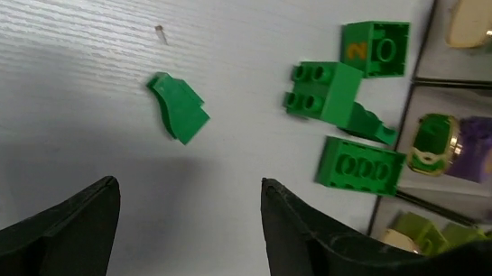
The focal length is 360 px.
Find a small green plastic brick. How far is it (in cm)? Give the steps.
Location: (374, 45)
Endpoints: (341, 50), (406, 50)
Size in the image = 406 - 341 = 65 px
Physical size ~ 3.8 cm
Distance from the camera = focal length * physical size / size in the image = 360 * 3.8 / 65 = 21.0 cm
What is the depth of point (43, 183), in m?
0.17
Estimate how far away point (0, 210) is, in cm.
16.4
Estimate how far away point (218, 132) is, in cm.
19.8
